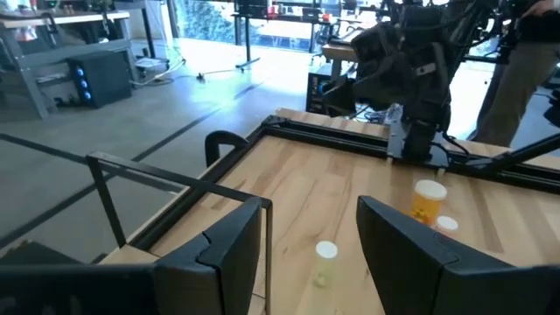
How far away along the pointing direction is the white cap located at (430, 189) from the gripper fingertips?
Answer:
30.9 cm.
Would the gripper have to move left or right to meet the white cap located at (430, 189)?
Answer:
Right.
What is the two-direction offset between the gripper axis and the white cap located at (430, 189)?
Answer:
22.3 cm right and 14.1 cm down.
